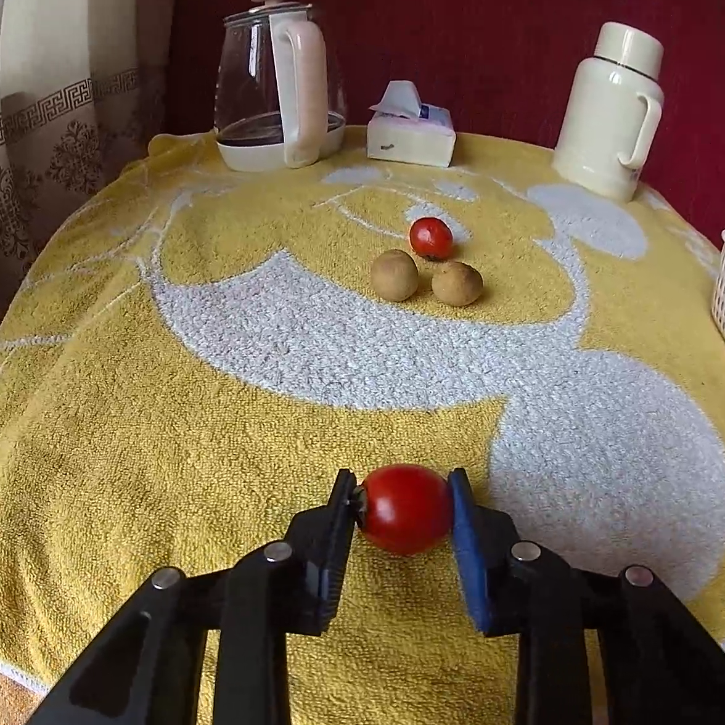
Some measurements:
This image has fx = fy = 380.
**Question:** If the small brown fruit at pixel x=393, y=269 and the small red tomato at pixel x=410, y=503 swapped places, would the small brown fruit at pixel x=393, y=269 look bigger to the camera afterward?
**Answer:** Yes.

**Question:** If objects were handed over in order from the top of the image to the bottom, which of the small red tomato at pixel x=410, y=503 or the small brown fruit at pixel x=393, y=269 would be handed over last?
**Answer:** The small red tomato.

